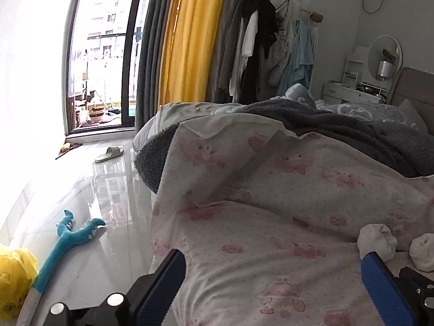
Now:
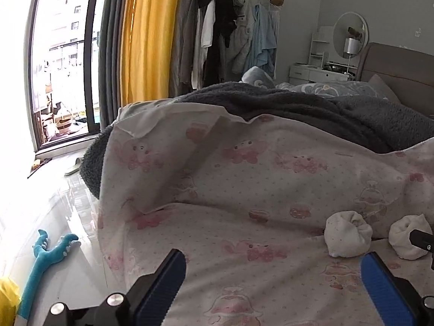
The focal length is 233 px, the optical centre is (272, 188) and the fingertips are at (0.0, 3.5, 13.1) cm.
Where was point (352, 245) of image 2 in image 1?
[380, 251]
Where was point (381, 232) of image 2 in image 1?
[403, 246]
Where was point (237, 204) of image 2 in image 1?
[286, 208]
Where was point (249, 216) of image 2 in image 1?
[293, 220]
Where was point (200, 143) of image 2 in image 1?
[258, 151]
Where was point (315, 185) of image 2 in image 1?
[353, 199]
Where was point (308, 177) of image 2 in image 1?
[348, 192]
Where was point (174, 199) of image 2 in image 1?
[227, 197]
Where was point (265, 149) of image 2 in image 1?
[312, 164]
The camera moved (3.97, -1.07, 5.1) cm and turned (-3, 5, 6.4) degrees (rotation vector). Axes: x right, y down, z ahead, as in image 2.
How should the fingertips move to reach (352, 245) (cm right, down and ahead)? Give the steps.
In image 1: (380, 251)
Lens distortion: too large to triangulate
Depth ≈ 26.6 cm
Right of the camera ≈ 9.8 cm
Down from the camera ≈ 6.9 cm
Offset = (right, down, depth) - fingertips = (9.8, 6.9, 26.6) - (0.0, 3.5, 13.1) = (9.8, 3.4, 13.5) cm
Is that point where the fingertips would close? no
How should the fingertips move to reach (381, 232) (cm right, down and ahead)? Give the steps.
In image 1: (403, 246)
Lens distortion: too large to triangulate
Depth ≈ 32.0 cm
Right of the camera ≈ 16.6 cm
Down from the camera ≈ 6.7 cm
Offset = (right, down, depth) - fingertips = (16.6, 6.7, 32.0) - (0.0, 3.5, 13.1) = (16.6, 3.2, 18.9) cm
Is that point where the fingertips would close? no
